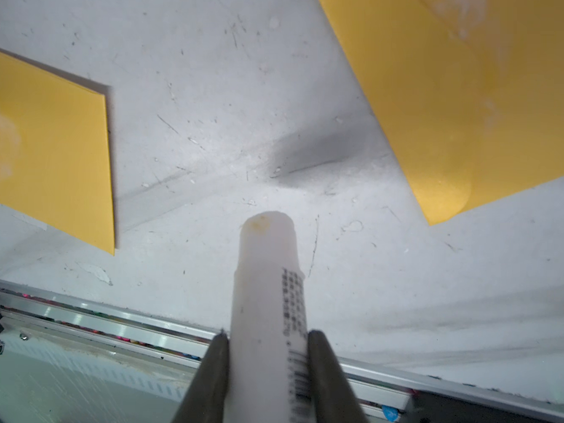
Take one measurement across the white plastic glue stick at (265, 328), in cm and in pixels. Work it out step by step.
True span ~ 2.2 cm
Opposite edges: (231, 328), (306, 328)
Span in the image = 306 - 231 = 75 px
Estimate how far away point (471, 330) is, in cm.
16.2
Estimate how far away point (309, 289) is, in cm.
17.6
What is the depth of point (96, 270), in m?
0.22
